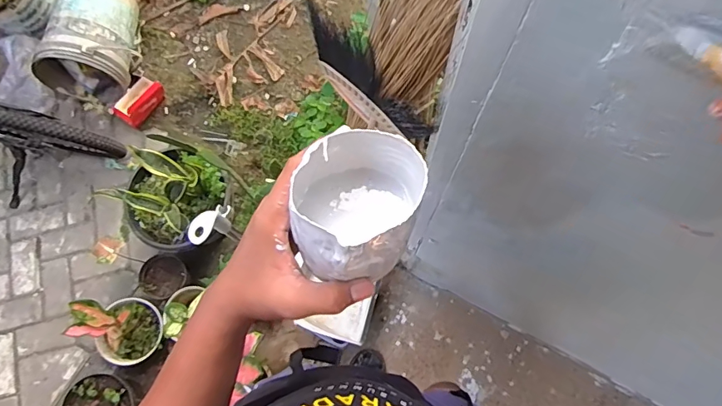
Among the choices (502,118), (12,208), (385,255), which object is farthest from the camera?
(12,208)

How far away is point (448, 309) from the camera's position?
4.942 feet

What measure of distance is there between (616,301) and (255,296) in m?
0.965

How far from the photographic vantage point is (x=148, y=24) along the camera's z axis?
6.123 feet

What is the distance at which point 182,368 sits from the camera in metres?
0.381

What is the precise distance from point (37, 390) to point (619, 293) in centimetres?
178.0

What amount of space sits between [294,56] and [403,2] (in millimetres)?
1197

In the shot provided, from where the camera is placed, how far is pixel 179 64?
1.885 m

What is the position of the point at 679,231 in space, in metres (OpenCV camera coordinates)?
(0.637, 0.058, 0.942)

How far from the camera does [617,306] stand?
3.448 ft

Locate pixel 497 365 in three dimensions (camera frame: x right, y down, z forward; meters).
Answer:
(0.428, 0.510, 1.469)

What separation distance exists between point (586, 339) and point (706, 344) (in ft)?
0.798

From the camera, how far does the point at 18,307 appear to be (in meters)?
1.620

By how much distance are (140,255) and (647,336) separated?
1.491 m

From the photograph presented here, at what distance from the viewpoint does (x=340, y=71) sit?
88.2 centimetres

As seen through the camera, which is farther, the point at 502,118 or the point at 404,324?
the point at 404,324

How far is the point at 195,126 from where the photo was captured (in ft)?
5.917

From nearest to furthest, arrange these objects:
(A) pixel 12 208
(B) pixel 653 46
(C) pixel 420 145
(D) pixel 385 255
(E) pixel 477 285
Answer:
1. (D) pixel 385 255
2. (B) pixel 653 46
3. (C) pixel 420 145
4. (E) pixel 477 285
5. (A) pixel 12 208

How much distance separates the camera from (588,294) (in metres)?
1.080

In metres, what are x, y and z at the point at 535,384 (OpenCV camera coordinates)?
(0.539, 0.562, 1.452)

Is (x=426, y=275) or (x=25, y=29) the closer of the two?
(x=426, y=275)

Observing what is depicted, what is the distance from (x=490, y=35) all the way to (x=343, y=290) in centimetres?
25.8

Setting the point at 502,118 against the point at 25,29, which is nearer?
the point at 502,118
